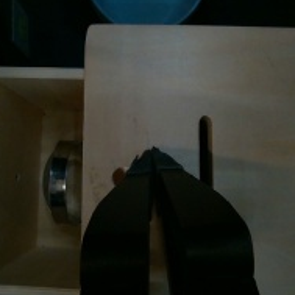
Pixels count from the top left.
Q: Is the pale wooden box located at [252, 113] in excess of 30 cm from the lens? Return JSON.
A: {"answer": false}
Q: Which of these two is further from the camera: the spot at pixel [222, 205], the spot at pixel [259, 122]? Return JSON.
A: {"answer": "spot at pixel [259, 122]"}
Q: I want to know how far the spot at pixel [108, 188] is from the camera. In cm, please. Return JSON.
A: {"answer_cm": 13.4}
